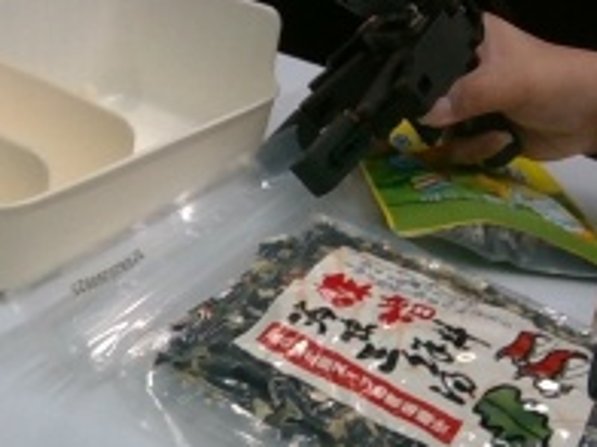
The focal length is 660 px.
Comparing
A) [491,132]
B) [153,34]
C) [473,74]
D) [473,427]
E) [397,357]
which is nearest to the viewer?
[473,427]

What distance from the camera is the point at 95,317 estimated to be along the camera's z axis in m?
0.27

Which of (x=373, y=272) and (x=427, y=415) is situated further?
(x=373, y=272)

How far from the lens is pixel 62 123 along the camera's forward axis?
0.32 m

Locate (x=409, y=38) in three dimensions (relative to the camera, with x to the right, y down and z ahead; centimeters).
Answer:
(5.5, -9.4, 35.1)

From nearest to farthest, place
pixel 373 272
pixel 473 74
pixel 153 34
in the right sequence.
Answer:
pixel 373 272, pixel 473 74, pixel 153 34

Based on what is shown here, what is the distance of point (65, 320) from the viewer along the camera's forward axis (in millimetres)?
264

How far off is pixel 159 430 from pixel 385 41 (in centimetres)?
24.2

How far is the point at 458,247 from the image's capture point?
383 millimetres

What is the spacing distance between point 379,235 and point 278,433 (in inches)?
6.39

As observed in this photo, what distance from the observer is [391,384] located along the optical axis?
0.809ft

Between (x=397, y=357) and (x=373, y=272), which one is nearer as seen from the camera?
(x=397, y=357)

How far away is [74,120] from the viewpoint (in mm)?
310

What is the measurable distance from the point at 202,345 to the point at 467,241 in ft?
0.55

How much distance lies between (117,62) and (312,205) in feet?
0.58

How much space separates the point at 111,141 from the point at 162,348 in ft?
0.34

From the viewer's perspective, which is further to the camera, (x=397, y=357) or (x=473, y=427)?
(x=397, y=357)

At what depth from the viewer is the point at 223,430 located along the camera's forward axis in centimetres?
23.5

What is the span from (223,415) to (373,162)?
219mm

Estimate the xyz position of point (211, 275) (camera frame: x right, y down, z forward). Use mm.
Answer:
(-42, 25, 313)

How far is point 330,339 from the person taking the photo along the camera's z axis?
26.0cm

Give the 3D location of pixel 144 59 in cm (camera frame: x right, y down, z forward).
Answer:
(-10.6, -11.2, 44.6)

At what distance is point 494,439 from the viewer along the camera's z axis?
234 mm
